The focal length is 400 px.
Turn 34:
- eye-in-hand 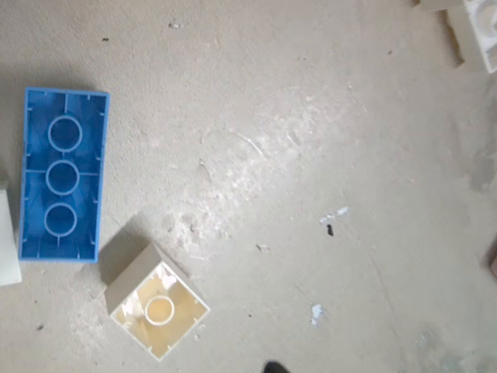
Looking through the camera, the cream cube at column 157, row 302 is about 169 mm away.
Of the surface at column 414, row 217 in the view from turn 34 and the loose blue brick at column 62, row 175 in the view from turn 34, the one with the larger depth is the surface at column 414, row 217 in the view from turn 34.
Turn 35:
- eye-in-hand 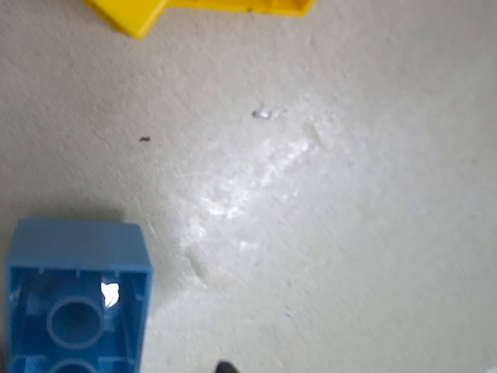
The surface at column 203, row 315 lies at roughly 123 mm from the camera.
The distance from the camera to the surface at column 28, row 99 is 83 mm.
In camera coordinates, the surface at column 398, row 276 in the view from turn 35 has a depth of 142 mm.
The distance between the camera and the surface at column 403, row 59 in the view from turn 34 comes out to 216 mm.
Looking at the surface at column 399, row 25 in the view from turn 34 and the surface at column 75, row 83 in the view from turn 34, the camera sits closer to the surface at column 75, row 83 in the view from turn 34.
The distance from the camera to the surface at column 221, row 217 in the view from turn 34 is 196 mm.
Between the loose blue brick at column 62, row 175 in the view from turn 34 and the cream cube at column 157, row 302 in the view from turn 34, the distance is 65 mm.
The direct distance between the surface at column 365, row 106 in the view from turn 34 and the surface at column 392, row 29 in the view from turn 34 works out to 33 mm.
